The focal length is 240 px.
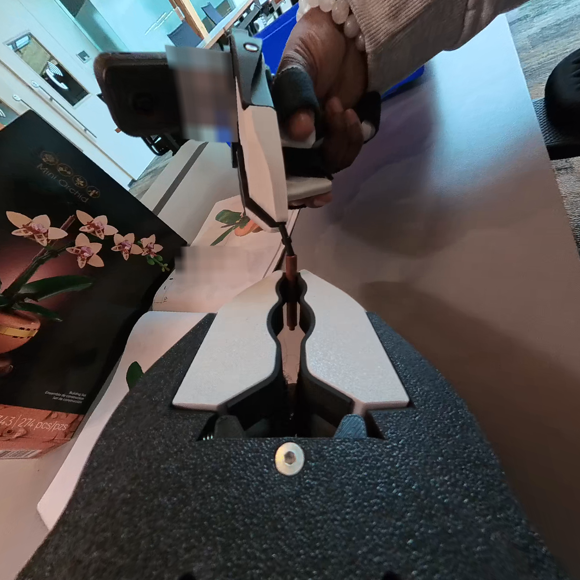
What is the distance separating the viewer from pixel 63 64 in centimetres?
368.8

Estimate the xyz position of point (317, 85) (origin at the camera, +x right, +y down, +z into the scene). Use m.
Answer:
(0.018, -0.135, 0.161)

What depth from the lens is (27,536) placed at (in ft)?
0.678

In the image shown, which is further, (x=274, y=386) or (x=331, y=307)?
(x=331, y=307)

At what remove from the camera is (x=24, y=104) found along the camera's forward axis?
3351mm

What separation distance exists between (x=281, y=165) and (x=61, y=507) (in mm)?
319

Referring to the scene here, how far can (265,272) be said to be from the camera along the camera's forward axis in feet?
0.781

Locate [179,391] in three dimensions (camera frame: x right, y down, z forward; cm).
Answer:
(-3.0, 2.8, 6.7)

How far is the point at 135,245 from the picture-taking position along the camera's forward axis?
11.75 inches

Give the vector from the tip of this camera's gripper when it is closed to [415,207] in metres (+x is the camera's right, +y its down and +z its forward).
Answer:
(0.099, -0.056, 0.047)

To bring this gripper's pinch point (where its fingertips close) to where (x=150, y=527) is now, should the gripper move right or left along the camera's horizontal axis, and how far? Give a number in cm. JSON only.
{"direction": "left", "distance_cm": 2.4}

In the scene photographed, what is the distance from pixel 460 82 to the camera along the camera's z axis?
247 millimetres

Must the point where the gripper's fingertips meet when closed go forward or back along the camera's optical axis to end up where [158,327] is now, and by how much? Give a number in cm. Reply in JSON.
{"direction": "forward", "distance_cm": 12.5}

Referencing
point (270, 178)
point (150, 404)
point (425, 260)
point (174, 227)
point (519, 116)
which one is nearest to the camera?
point (150, 404)

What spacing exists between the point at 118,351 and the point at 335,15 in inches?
14.39

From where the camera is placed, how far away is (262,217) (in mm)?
119

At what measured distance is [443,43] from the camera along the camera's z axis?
0.179 metres

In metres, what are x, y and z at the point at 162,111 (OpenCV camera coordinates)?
(-0.093, -0.129, 0.176)

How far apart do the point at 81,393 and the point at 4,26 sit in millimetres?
5862

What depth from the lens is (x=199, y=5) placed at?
13.207ft

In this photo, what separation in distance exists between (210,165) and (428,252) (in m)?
0.495

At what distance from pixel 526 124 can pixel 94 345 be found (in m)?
0.439

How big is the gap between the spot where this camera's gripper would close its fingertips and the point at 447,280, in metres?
0.097

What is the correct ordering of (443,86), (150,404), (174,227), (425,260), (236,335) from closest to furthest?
(150,404), (236,335), (425,260), (443,86), (174,227)

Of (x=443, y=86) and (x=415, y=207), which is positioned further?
(x=443, y=86)

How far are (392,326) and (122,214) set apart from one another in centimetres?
31.3

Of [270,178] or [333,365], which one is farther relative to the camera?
[270,178]
